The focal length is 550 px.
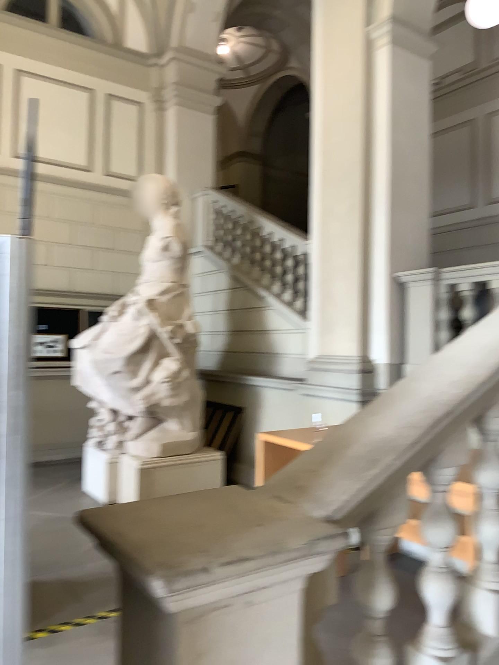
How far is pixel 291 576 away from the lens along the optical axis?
3.70 feet

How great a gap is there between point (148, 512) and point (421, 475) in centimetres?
78

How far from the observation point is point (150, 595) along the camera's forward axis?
3.20 feet

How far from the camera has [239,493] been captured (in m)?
1.39

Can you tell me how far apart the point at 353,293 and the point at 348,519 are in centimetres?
375

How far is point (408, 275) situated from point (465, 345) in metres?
3.09

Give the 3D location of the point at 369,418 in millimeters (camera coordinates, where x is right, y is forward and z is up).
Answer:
(348, 1599, -268)

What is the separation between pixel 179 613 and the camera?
1022mm

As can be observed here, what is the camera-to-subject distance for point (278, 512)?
1255 millimetres

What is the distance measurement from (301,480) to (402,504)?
29 centimetres

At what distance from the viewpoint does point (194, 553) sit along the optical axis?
1.01 meters

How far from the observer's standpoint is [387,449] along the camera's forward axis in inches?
55.7

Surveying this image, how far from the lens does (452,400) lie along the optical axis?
4.99 ft

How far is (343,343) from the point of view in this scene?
4.95 metres

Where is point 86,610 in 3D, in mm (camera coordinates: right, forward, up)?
(-1002, 3416, -1758)

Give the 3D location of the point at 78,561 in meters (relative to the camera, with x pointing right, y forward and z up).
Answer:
(-1.22, 3.98, -1.70)
